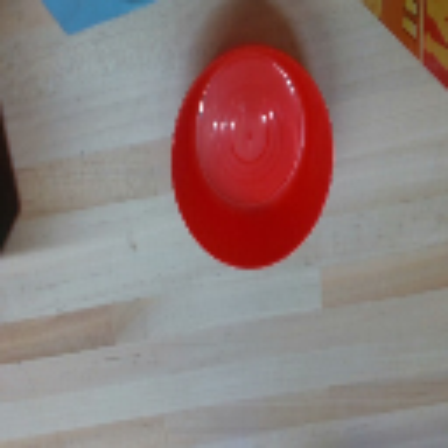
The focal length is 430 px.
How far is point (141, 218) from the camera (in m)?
0.376
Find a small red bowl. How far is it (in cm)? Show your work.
Position in the image: (253, 141)
Edges: (173, 157), (330, 157)
Size in the image = 330 − 173 = 157 px
True size ≈ 11.9 cm
Depth = focal length × true size ÷ size in the image = 430 × 11.9 ÷ 157 = 32.6 cm
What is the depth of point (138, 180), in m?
0.363
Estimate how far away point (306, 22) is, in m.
0.320
